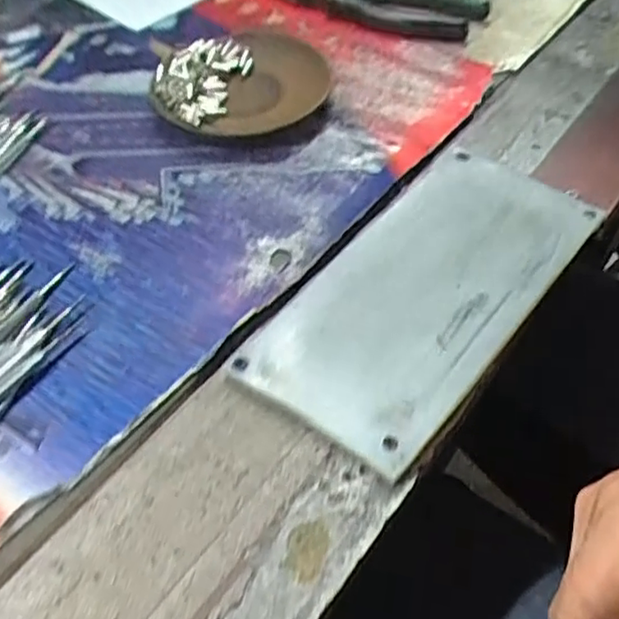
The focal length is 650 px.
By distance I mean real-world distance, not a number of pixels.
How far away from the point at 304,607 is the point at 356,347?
113mm

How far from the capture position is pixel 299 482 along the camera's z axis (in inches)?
10.71

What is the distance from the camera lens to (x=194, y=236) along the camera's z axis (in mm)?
360

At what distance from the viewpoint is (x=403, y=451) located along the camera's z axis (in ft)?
0.890

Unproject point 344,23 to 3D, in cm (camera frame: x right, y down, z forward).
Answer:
(2.6, -21.5, 48.8)

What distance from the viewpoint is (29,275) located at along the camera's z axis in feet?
1.119

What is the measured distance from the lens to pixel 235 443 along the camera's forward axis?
0.283 meters

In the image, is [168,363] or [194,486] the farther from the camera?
[168,363]

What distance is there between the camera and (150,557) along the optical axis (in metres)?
0.255

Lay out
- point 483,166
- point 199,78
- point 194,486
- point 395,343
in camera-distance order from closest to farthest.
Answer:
1. point 194,486
2. point 395,343
3. point 483,166
4. point 199,78

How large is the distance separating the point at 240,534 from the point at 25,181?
0.824 ft

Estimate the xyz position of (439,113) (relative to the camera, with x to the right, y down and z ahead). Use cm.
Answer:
(8.4, -12.6, 42.0)

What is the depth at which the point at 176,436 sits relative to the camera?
0.285 meters

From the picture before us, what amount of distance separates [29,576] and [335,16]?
0.430 m

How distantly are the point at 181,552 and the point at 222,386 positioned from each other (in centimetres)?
7.4

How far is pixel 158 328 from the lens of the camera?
0.320 metres

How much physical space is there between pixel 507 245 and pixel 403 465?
0.463 ft

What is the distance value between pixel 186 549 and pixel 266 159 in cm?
23.3

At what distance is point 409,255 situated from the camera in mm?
336

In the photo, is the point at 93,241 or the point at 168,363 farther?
the point at 93,241

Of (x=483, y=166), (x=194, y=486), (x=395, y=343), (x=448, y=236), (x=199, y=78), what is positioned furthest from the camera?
(x=199, y=78)

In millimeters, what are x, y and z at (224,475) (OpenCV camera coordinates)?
(-36, 70, 274)
